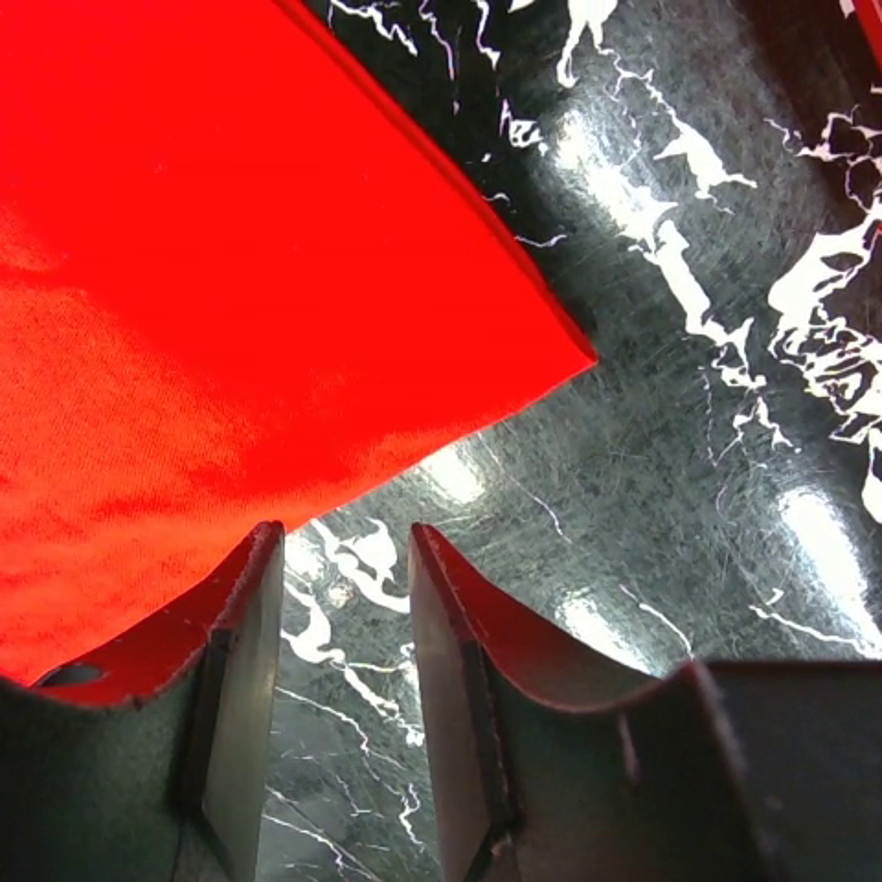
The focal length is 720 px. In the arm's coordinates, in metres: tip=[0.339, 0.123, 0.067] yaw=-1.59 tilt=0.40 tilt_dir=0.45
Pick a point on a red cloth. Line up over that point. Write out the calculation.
Red cloth: at (127, 285)
Spot straight below the gripper: (386, 415)
Offset right in the picture ≈ -0.069 m
Offset up in the picture ≈ 0.035 m
Picture right, in the arm's axes = (cos(yaw), sin(yaw)) = (cos(-1.59), sin(-1.59)) = (-0.019, -1.000)
Picture up, in the arm's axes = (-sin(yaw), cos(yaw)) = (1.000, -0.019)
Move = offset right × picture right + offset up × picture up = -0.069 × (-0.019, -1.000) + 0.035 × (1.000, -0.019) = (0.036, 0.068) m
New position = tip + move = (0.339, 0.123) + (0.036, 0.068) = (0.375, 0.191) m
Distance to move = √(0.036² + 0.068²) = 0.077 m
Lined up before the move (within 0.02 m)? 0.077 ≥ 0.02, so no
